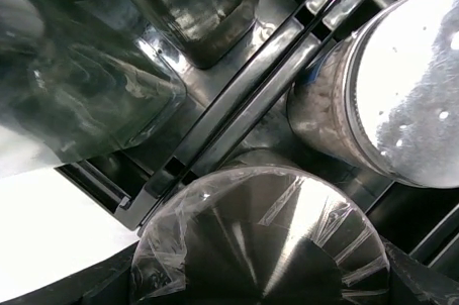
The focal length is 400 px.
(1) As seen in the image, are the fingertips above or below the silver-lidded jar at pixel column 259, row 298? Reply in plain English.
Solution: In the image, the fingertips are above the silver-lidded jar at pixel column 259, row 298.
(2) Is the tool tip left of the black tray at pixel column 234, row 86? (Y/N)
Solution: N
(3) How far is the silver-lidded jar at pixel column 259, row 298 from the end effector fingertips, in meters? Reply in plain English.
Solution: roughly 0.048 m
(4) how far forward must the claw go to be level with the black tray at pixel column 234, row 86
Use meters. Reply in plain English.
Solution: About 0.069 m, forward only.
